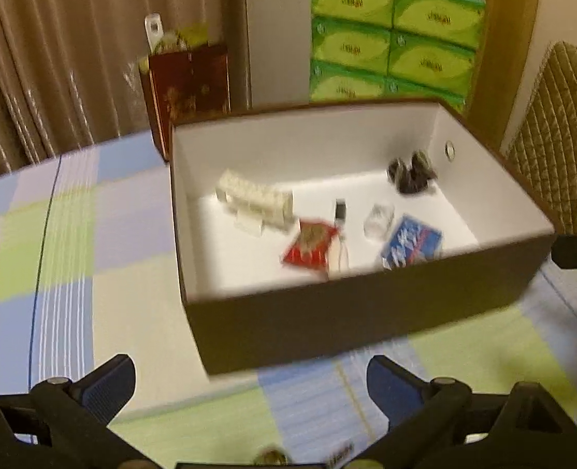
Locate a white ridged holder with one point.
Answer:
(257,195)

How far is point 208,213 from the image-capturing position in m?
0.459

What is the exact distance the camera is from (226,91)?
0.495 m

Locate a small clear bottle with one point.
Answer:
[381, 218]

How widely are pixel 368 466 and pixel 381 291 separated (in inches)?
8.59

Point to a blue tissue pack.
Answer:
(412, 244)

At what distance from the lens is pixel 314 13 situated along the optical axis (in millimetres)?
549

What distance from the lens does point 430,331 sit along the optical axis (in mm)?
355

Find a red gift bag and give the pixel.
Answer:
(189, 86)

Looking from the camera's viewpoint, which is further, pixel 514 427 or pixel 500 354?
pixel 500 354

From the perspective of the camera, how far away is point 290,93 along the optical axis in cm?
115.0

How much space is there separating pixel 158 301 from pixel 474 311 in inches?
12.64

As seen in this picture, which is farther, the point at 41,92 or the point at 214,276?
the point at 41,92

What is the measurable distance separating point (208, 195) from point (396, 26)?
378 millimetres

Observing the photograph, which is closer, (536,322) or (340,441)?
(340,441)

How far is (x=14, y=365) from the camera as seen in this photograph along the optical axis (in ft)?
0.985

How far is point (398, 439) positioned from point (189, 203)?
434 mm

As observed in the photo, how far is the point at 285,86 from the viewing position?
117.2 cm

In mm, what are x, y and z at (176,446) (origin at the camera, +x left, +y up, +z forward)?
(88, -170, 268)

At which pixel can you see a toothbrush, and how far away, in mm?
(340,213), 453 mm

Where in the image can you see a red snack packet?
(308, 247)

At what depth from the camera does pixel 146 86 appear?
0.463 meters

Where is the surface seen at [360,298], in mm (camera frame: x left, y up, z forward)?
(-52, -45, 271)
